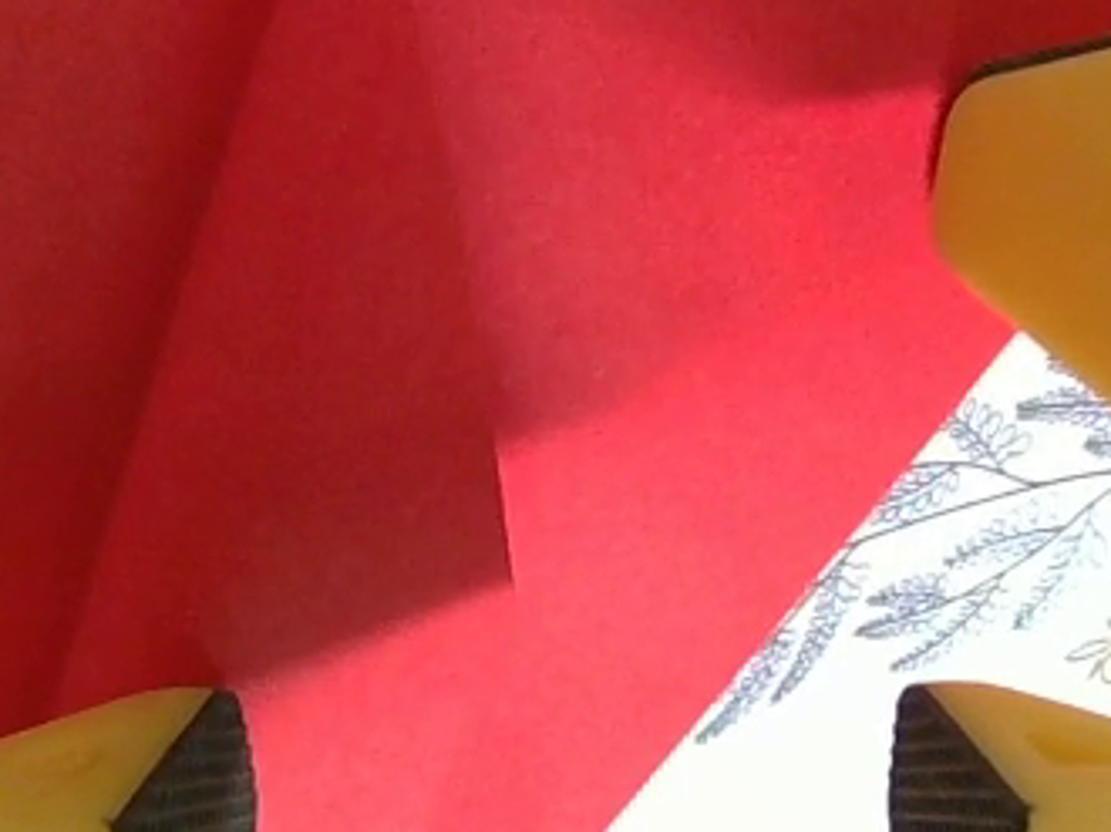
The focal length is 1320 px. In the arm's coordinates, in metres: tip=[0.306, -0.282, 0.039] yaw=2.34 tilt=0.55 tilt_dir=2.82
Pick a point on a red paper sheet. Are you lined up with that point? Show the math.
Red paper sheet: at (351, 277)
Spot straight below the gripper: (446, 617)
Gap right in the image: about -0.008 m
Gap up in the image: about 0.031 m
Image right, in the arm's axes = (cos(yaw), sin(yaw)) = (cos(2.34), sin(2.34)) = (-0.696, 0.718)
Image up, in the arm's axes = (-sin(yaw), cos(yaw)) = (-0.718, -0.696)
Move = gap right * image right + gap up * image up = -0.008 * (-0.696, 0.718) + 0.031 * (-0.718, -0.696) = (-0.017, -0.027) m
Goal = tip + move = (0.306, -0.282) + (-0.017, -0.027) = (0.289, -0.309) m
Distance to move = sqrt((-0.017)^2 + (-0.027)^2) = 0.032 m
Lined up (within 0.02 m)? 0.032 >= 0.02, so no
